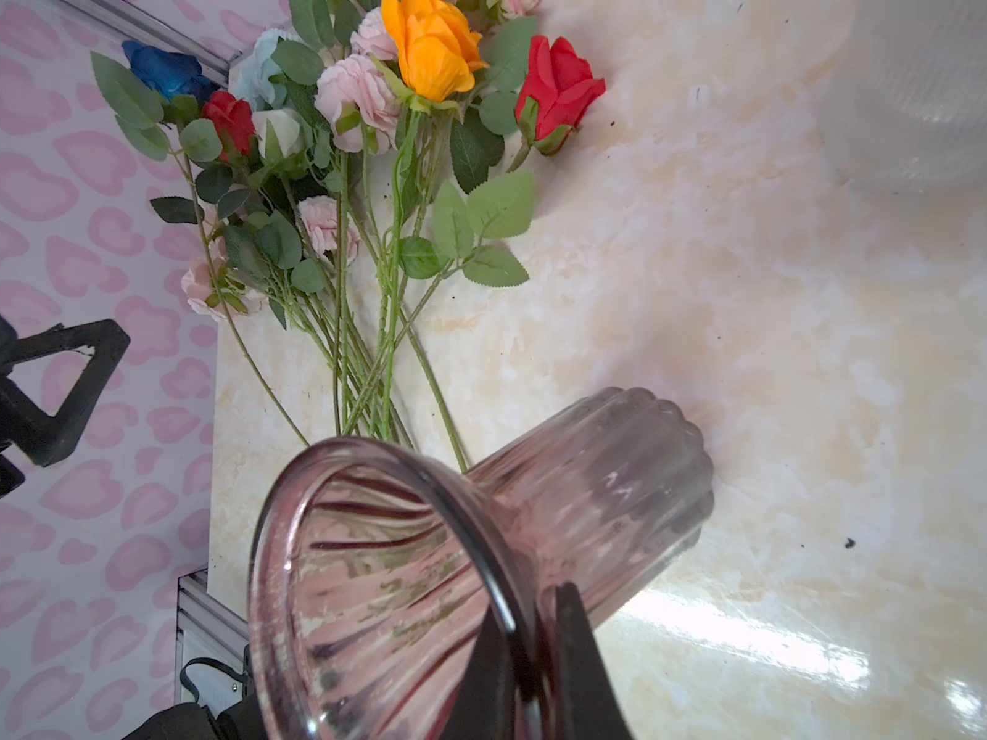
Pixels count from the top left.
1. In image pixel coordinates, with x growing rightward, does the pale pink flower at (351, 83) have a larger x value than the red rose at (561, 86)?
no
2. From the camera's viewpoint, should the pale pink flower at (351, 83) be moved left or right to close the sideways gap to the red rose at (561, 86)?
right
